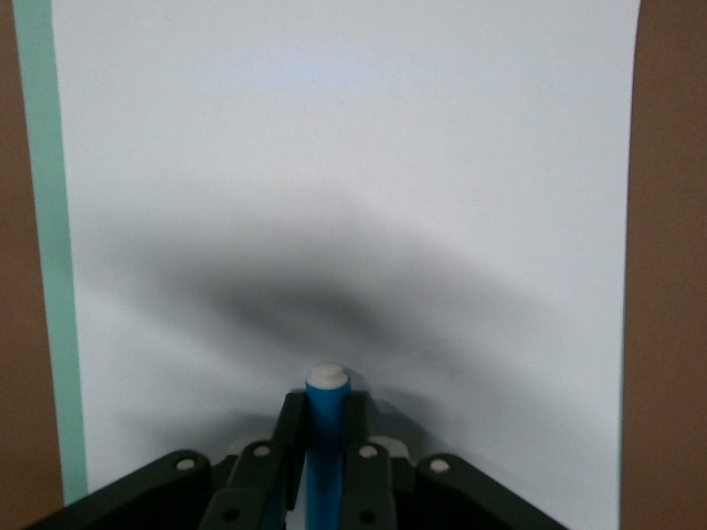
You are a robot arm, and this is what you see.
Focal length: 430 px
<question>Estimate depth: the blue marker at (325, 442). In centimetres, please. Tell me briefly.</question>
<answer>About 15.1 cm from the camera.</answer>
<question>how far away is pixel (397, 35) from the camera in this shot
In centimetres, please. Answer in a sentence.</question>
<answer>It's 15.4 cm away.</answer>
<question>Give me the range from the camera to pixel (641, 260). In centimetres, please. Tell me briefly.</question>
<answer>16.3 cm.</answer>
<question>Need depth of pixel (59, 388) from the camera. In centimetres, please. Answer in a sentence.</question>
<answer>Its depth is about 16.4 cm.</answer>
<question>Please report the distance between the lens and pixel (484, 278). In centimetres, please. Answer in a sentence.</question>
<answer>It's about 16.2 cm away.</answer>
